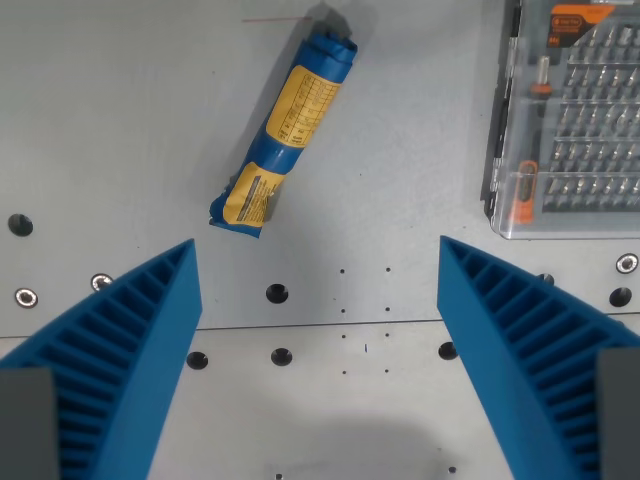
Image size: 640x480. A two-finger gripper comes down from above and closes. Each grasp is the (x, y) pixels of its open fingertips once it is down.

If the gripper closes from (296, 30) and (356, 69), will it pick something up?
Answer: No

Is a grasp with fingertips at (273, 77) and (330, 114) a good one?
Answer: Yes

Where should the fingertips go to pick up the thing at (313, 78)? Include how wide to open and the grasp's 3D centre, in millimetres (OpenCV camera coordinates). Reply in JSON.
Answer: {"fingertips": [[246, 116], [316, 152]], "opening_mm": 54, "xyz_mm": [-29, -77, 420]}

